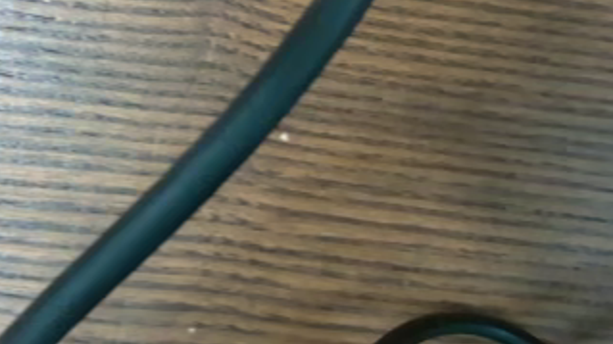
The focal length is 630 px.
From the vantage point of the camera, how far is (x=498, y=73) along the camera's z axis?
0.095 m

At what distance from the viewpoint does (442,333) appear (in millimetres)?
98

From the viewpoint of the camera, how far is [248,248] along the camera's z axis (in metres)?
0.096

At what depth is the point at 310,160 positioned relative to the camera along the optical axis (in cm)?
9.5

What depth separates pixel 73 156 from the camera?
0.094 meters

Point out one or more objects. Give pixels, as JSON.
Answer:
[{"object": "thicker dark cord", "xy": [189, 183]}]

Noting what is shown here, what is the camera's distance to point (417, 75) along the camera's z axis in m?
0.095

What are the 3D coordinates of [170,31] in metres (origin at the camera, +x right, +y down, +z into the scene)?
(-0.020, -0.021, 0.093)

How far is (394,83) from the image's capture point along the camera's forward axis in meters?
0.095

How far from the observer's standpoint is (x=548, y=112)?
0.314ft

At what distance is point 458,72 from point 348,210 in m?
0.027

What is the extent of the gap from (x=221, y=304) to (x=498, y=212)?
0.046m

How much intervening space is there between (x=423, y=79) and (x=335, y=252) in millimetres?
30

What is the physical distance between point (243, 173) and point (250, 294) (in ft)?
0.062

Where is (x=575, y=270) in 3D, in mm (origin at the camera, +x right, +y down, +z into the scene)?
(43, 16, 98)
